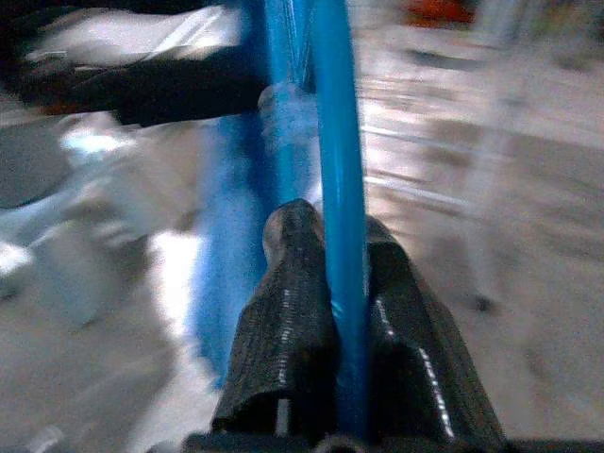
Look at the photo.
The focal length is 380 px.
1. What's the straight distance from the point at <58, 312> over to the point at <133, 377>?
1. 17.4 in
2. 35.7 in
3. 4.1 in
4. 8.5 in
4.
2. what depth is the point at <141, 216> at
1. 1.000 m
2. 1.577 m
1.
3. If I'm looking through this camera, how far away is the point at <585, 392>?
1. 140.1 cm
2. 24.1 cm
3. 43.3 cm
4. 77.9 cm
4.
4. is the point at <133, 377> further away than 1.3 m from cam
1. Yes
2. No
2.
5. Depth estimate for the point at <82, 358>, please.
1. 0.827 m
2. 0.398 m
1.
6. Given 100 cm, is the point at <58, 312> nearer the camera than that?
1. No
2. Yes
2.
